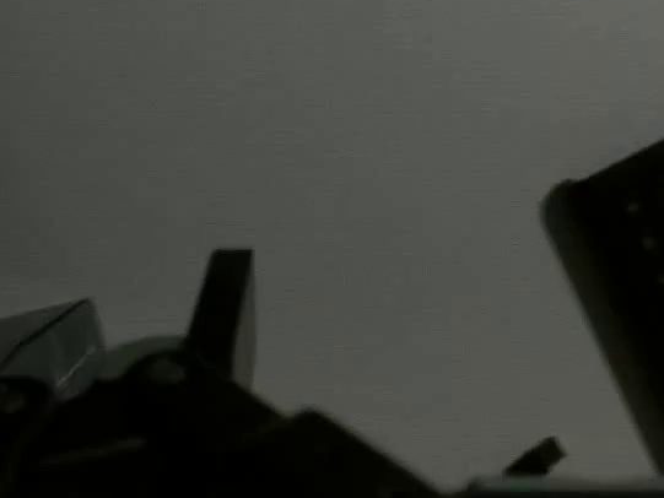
Input: I want to know how far the point at (470, 109) is from the camera. Tell me briefly.
Output: Roughly 43.5 cm.
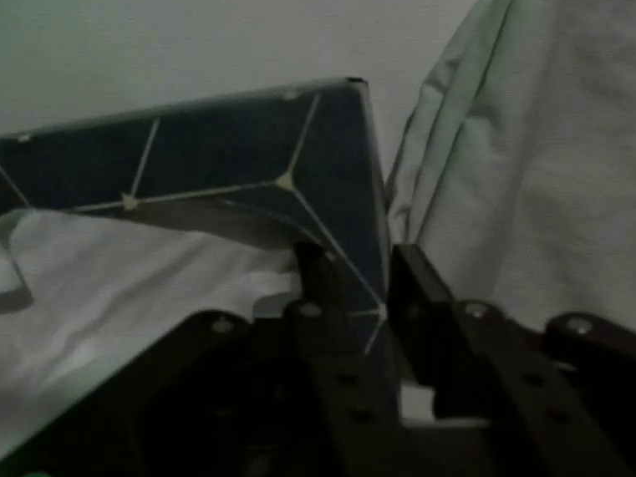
Input: I want to know how far the point at (152, 323) is from the camera. Tell me briefly.
Output: Roughly 16.2 cm.
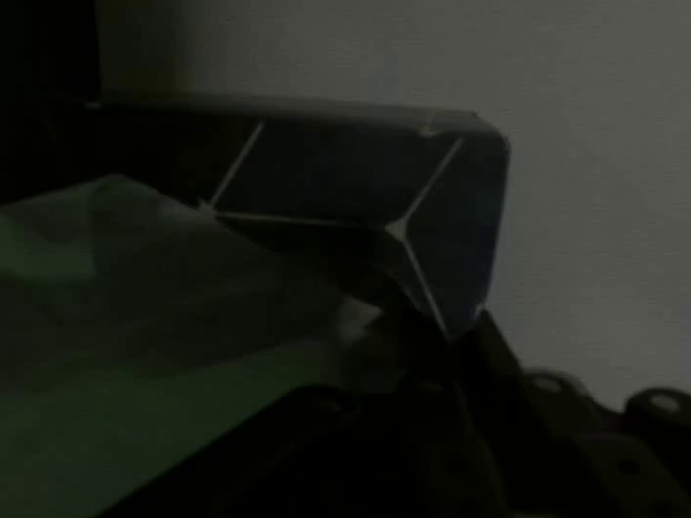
Input: I want to know how far the box @ (353, 174) is from the camera. Tell me briefly.
Output: Roughly 14.4 cm.
